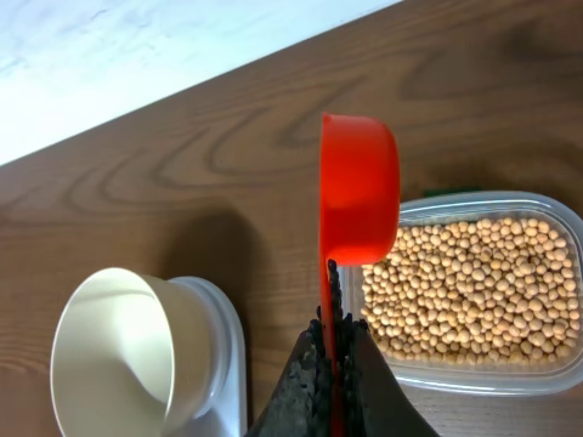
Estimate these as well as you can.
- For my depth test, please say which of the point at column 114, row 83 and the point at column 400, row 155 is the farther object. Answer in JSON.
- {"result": "point at column 114, row 83"}
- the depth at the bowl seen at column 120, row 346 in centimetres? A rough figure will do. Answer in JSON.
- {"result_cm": 43}
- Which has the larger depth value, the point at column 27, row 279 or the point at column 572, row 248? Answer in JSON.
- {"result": "point at column 27, row 279"}
